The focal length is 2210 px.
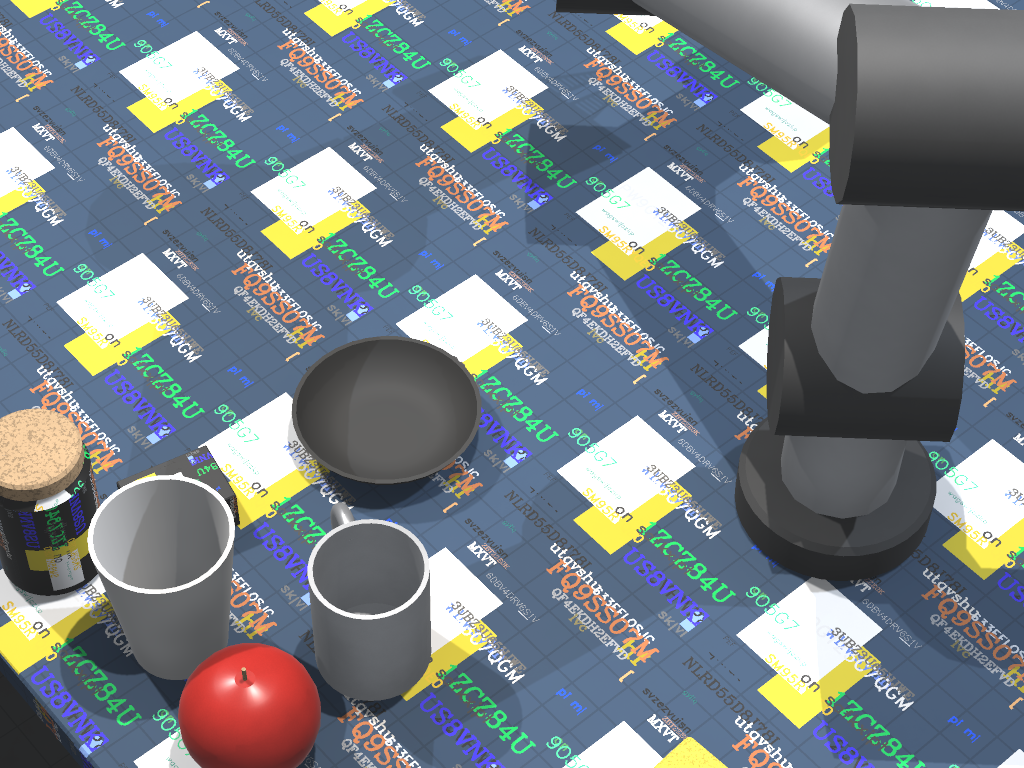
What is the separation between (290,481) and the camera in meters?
1.444

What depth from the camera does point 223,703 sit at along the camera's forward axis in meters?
1.251

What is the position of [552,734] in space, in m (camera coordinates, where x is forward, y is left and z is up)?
(1.326, -0.024, -0.210)

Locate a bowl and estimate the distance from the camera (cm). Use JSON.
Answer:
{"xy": [386, 410], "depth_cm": 147.8}

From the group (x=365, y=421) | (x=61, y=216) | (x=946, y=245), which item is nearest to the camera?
(x=946, y=245)

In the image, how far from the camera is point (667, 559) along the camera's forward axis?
4.623ft

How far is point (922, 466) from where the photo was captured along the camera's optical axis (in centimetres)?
141.6

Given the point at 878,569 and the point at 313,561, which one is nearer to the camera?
the point at 313,561

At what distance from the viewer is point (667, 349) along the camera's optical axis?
1.522 metres

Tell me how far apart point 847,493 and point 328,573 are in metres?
0.323

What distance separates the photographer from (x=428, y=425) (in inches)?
57.88

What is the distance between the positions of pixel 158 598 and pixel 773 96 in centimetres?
67.9

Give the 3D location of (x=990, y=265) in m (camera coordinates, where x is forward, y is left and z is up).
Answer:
(1.578, -0.341, 0.084)

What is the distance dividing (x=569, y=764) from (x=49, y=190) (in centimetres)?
59.9

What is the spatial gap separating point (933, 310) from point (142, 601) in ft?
1.550

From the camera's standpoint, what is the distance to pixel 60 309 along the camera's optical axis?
60.45 inches

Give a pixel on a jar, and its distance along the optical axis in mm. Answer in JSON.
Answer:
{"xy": [45, 503], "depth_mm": 1310}

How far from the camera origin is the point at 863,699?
4.413 feet

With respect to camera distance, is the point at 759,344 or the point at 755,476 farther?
the point at 759,344
